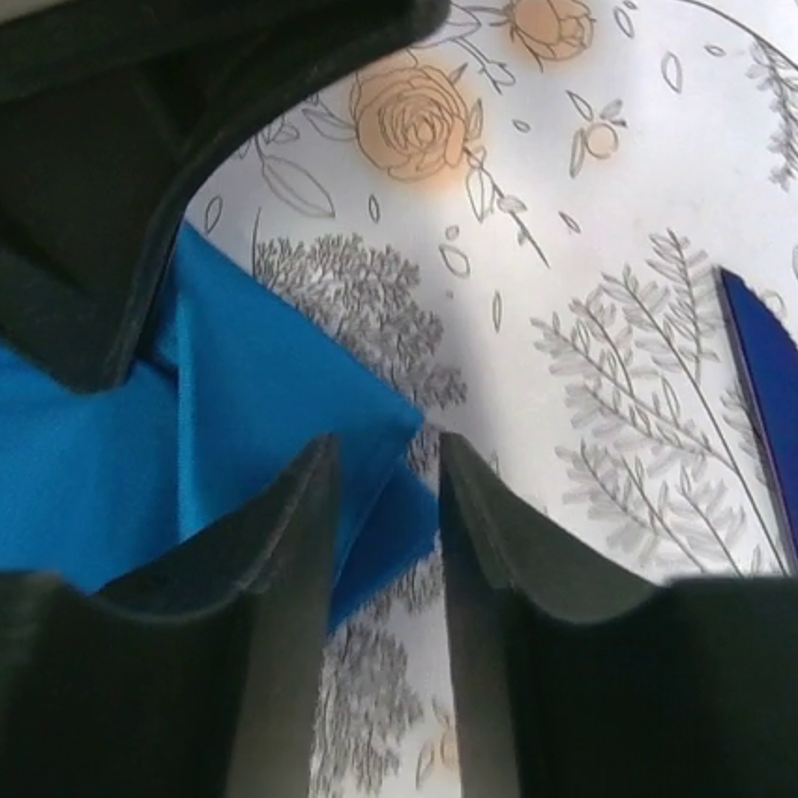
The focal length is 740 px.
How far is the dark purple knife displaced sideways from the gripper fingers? 9.4 cm to the right.
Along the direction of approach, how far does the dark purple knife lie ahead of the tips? 1.2 cm.
